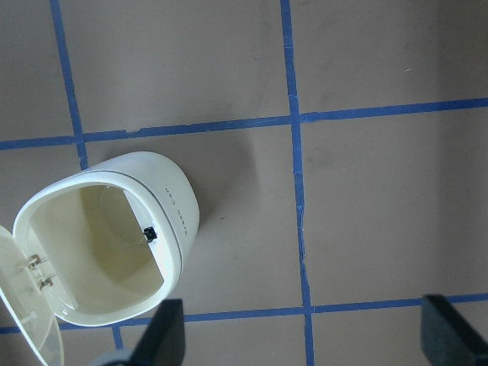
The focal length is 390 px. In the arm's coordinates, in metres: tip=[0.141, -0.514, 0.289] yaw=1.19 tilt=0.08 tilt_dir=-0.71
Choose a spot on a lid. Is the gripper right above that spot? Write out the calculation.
Lid: at (30, 310)
Going straight down, the gripper lands at: (288, 174)
Gap right in the image ≈ -0.200 m
Gap up in the image ≈ -0.070 m
Image right, in the arm's axes = (cos(yaw), sin(yaw)) = (cos(1.19), sin(1.19)) = (0.372, 0.928)
Image up, in the arm's axes = (-sin(yaw), cos(yaw)) = (-0.928, 0.372)
Move = gap right × image right + gap up × image up = -0.200 × (0.372, 0.928) + (-0.070) × (-0.928, 0.372) = (-0.009, -0.212) m
Target = tip + move = (0.141, -0.514) + (-0.009, -0.212) = (0.132, -0.726) m
Length of the move = √((-0.009)² + (-0.212)²) = 0.212 m
Lined up (within 0.02 m)? 0.212 ≥ 0.02, so no
